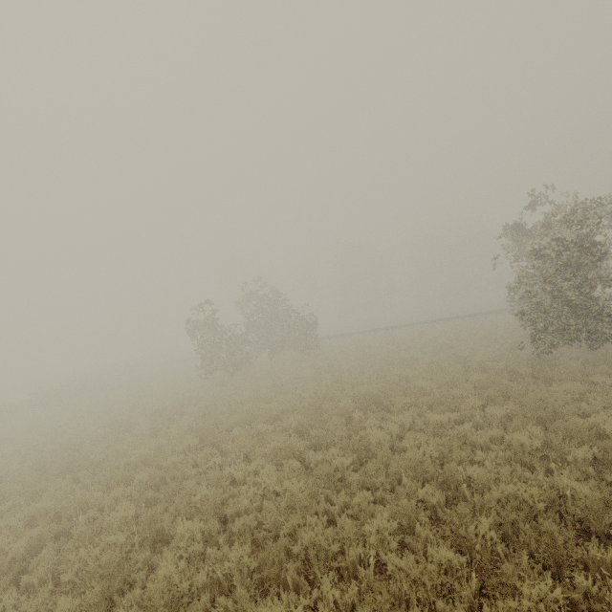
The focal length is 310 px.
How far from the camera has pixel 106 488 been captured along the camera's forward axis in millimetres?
8484

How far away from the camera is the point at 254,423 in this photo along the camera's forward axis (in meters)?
10.8

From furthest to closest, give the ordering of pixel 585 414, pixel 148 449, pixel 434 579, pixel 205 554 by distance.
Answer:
pixel 148 449, pixel 585 414, pixel 205 554, pixel 434 579

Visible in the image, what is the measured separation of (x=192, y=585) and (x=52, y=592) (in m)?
2.81

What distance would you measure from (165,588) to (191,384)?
61.6ft

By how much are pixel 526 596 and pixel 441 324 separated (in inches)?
1078

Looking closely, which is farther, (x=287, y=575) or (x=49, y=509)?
(x=49, y=509)

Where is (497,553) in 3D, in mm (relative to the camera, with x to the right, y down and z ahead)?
(2692, 3471, 4297)

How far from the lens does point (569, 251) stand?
9305 mm

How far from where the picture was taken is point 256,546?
218 inches

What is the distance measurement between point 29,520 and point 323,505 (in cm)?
752

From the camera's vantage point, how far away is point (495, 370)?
12289 mm

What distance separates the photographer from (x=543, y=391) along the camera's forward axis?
9211 mm

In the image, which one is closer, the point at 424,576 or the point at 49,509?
the point at 424,576

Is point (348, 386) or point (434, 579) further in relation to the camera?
point (348, 386)

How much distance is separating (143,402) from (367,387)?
582 inches

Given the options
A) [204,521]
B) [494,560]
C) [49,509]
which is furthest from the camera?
[49,509]

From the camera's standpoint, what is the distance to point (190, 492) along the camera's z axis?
693 centimetres

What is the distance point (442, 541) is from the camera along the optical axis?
4.50 meters

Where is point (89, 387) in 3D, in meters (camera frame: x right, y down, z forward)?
(-18.25, 6.89, 25.78)

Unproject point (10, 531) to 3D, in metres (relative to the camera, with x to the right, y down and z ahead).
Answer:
(-6.31, 4.82, 6.54)

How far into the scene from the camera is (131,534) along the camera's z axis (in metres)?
6.54
